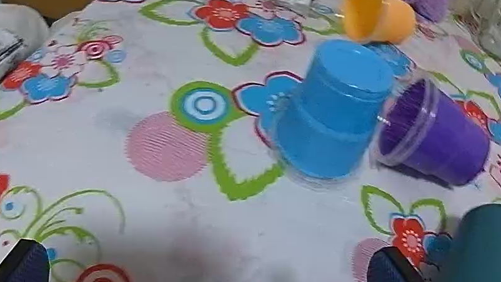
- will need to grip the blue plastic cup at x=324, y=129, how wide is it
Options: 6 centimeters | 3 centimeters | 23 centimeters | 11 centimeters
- 6 centimeters
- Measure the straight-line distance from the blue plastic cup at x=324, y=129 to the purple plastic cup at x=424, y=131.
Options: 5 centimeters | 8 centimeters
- 8 centimeters
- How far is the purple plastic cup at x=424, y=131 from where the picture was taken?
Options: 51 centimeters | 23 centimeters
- 23 centimeters
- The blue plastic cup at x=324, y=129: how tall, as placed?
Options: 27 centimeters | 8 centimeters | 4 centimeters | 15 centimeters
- 8 centimeters
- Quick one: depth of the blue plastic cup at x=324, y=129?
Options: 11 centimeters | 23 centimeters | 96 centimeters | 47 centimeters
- 23 centimeters
